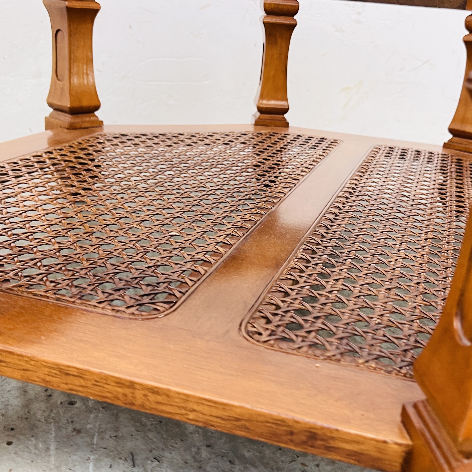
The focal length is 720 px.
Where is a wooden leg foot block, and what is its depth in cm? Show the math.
Location: (72, 121)
Edges: (45, 120), (103, 122)
Span in the image = sqrt((103 - 45)^2 + (122 - 120)^2) = 58 px
Physical span ≈ 6.6 cm
Distance = focal length * physical span / span in the image = 720 * 6.6 / 58 = 81.9 cm
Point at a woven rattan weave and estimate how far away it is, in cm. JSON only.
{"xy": [129, 213], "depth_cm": 59.8}
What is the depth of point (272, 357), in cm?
42.0
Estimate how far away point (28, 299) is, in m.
0.46
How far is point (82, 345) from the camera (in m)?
0.42
